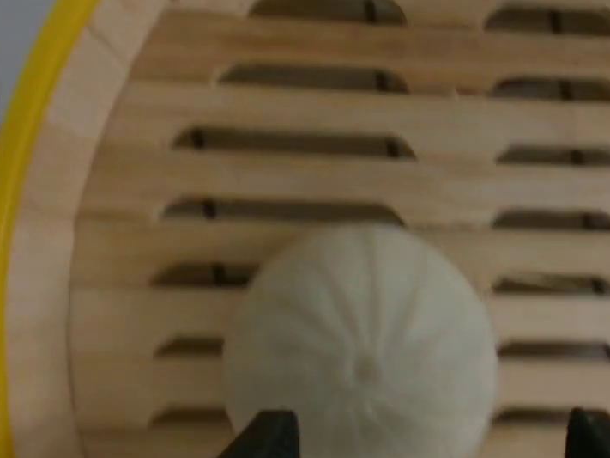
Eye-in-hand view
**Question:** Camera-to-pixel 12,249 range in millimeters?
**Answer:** 141 millimeters.

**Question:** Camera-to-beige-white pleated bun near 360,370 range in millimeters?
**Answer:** 135 millimeters.

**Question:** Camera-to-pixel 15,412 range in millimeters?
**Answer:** 138 millimeters.

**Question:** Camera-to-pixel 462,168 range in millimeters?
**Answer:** 177 millimeters.

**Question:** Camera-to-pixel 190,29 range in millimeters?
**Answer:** 177 millimeters.

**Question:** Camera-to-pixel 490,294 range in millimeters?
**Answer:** 173 millimeters.

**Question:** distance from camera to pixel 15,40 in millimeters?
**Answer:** 208 millimeters.

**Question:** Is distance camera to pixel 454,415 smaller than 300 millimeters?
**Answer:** Yep.

